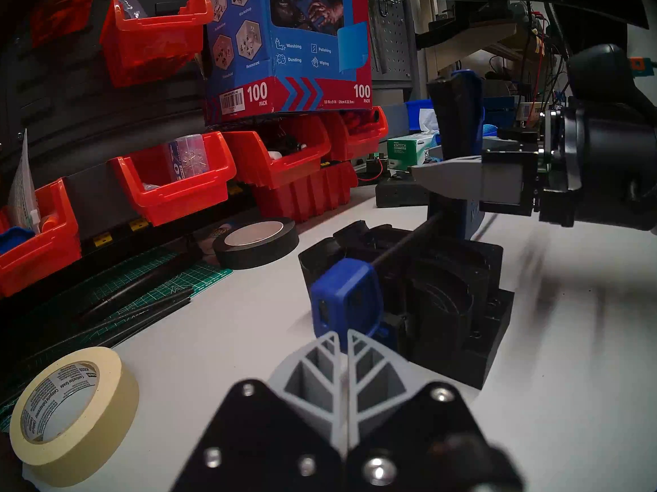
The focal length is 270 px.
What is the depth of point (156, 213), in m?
0.245
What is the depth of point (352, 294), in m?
0.123
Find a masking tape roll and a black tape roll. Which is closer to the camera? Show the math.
Masking tape roll: pixel (86, 378), depth ≈ 17.6 cm
Black tape roll: pixel (250, 246), depth ≈ 31.9 cm
Comparison: 17.6 < 31.9
Closer: masking tape roll
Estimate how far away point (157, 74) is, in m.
0.294
